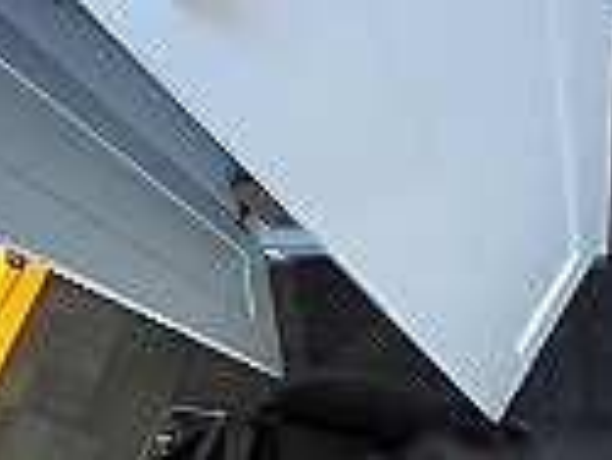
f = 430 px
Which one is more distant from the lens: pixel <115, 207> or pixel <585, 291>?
Pixel <585, 291>
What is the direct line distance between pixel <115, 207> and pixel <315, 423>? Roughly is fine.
Around 623 millimetres
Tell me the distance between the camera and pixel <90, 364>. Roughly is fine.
Around 1343 millimetres
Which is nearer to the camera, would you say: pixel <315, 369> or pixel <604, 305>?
Pixel <604, 305>
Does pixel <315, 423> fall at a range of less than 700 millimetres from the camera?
No
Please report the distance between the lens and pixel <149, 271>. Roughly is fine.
Around 699 millimetres
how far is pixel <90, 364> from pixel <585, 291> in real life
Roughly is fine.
Around 1363 millimetres
